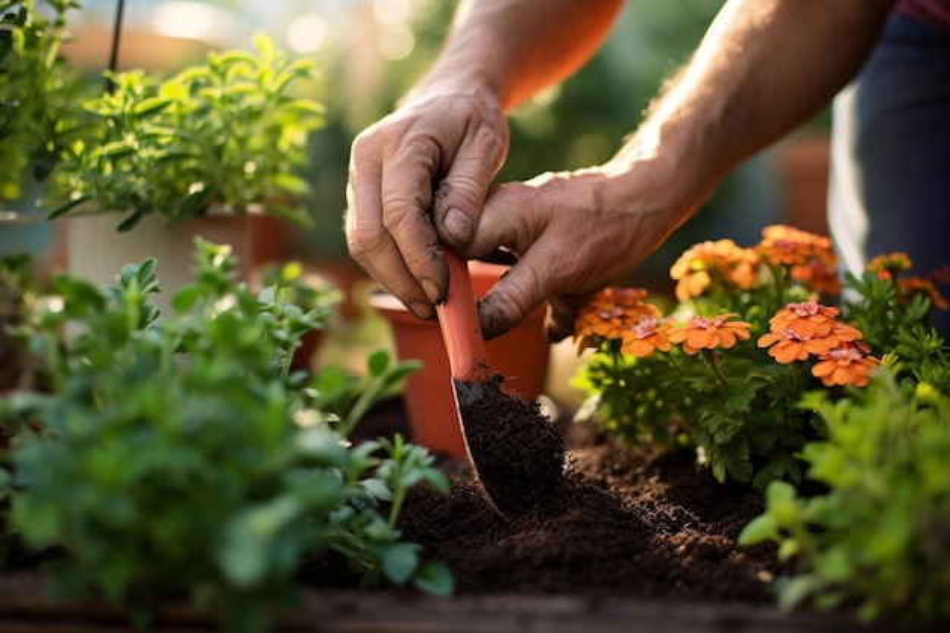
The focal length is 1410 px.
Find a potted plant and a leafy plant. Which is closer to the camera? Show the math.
Potted plant: at (187, 161), depth ≈ 115.1 cm
Leafy plant: at (747, 351), depth ≈ 101.9 cm
Comparison: 101.9 < 115.1
Answer: leafy plant
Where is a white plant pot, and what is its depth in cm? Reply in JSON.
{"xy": [152, 242], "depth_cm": 114.8}
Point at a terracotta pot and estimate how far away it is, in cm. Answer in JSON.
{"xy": [436, 374], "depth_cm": 116.9}
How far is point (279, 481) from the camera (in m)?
0.756
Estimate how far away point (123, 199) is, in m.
1.119
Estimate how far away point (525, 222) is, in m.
1.023
